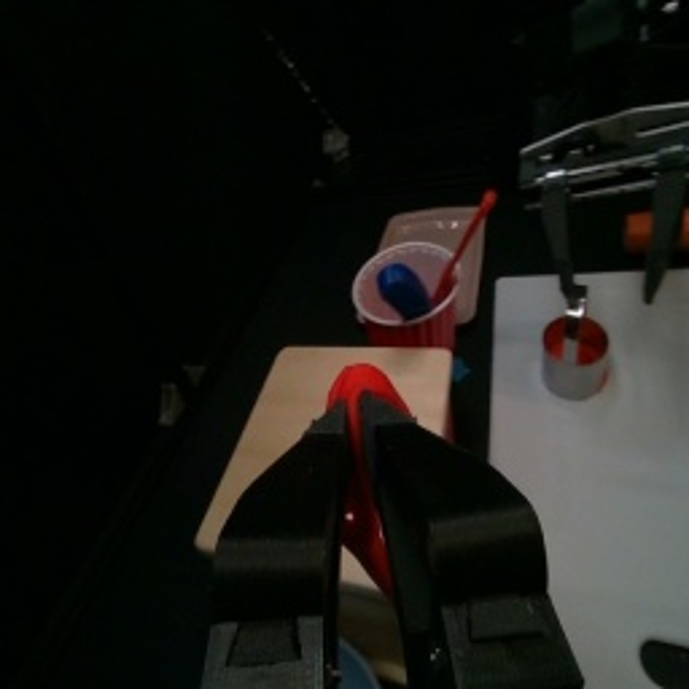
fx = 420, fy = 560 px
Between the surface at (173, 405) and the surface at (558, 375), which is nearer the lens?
the surface at (558, 375)
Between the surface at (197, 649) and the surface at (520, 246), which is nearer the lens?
the surface at (197, 649)
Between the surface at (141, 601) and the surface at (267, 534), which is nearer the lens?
the surface at (267, 534)
